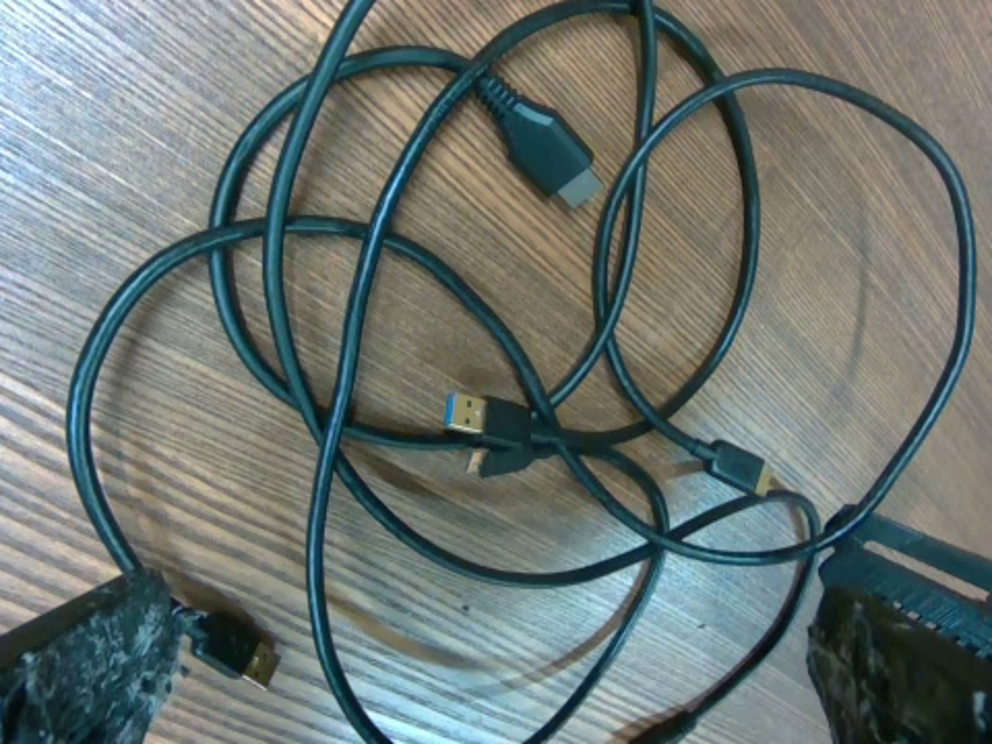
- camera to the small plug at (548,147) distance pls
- ~21.6 centimeters
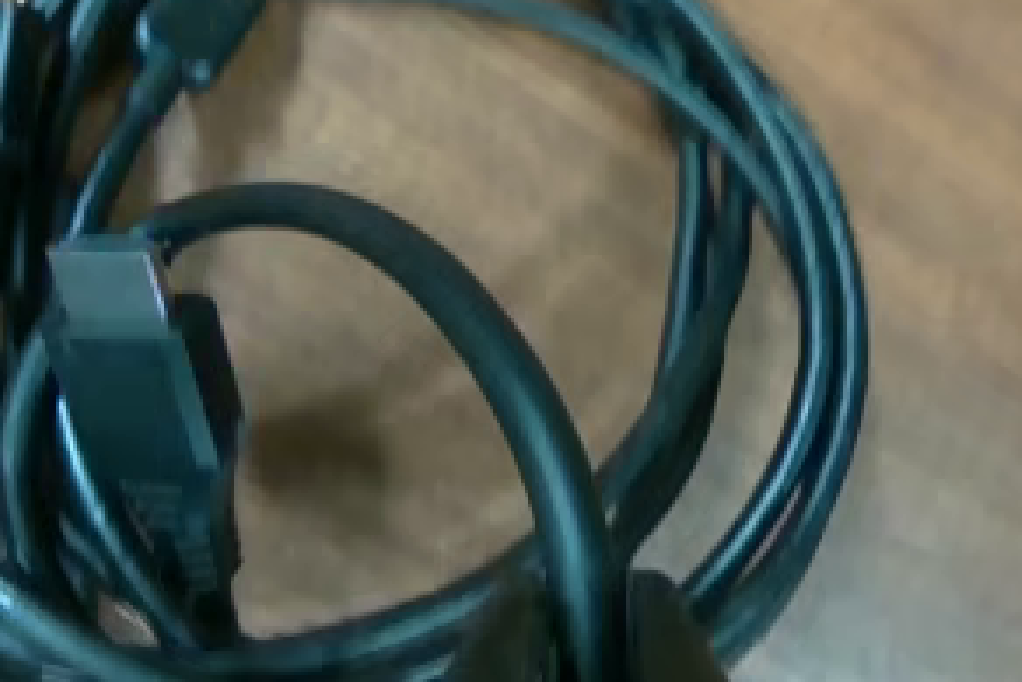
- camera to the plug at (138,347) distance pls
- ~13.5 centimeters
